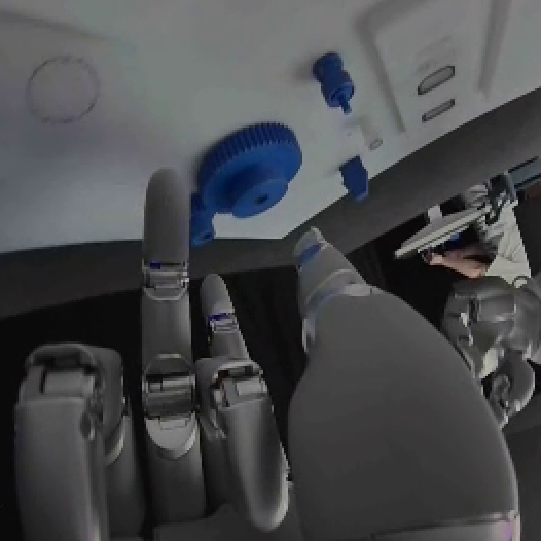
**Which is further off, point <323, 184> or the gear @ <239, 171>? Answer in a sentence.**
Depth comparison of point <323, 184> and the gear @ <239, 171>: the farther is point <323, 184>.

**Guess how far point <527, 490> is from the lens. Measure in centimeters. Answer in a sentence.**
In this image, the depth of point <527, 490> is roughly 115 cm.

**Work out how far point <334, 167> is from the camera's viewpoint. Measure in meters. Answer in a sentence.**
The depth of point <334, 167> is 0.21 m.

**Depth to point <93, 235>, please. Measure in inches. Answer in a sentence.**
Point <93, 235> has a depth from the camera of 6 in.

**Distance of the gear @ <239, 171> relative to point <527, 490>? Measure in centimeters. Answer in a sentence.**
The actual distance between point <527, 490> and the gear @ <239, 171> is close to 243 cm.

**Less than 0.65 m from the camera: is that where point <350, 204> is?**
Yes.

